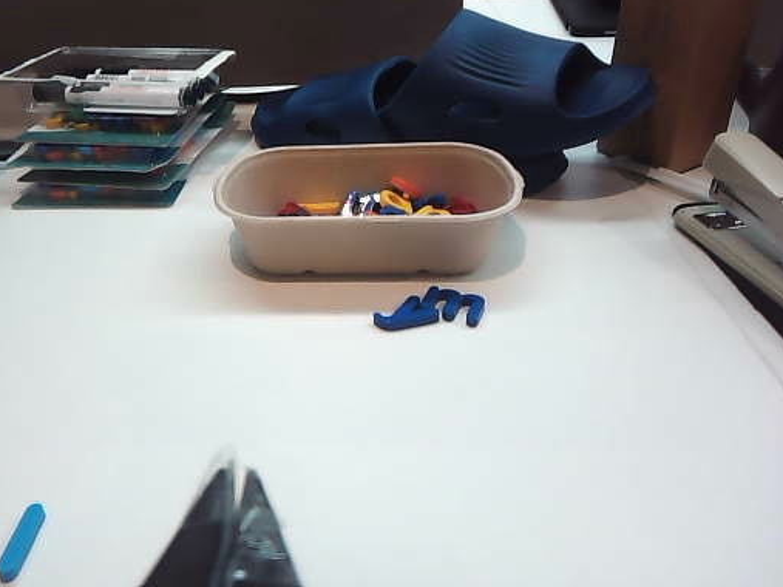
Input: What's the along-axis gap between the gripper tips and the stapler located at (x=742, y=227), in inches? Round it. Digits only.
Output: 12
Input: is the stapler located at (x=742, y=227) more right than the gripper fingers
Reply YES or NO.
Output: YES
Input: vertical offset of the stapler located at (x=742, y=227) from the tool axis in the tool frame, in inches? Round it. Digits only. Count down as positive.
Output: 6
